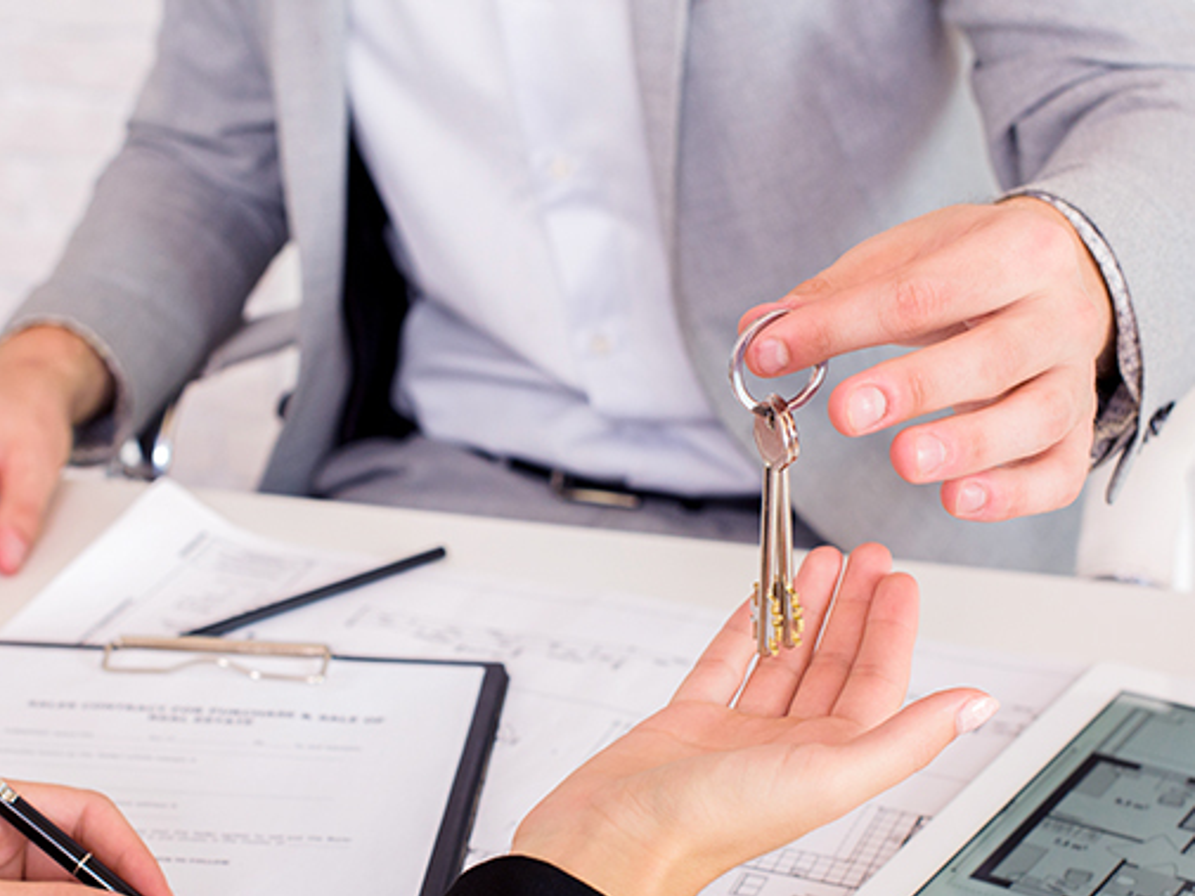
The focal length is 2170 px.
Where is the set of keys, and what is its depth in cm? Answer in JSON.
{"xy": [777, 500], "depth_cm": 77.0}
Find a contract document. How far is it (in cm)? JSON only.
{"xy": [235, 854], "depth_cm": 80.8}
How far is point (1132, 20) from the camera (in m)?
1.05
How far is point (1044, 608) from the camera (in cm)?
97.6
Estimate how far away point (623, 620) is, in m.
0.98
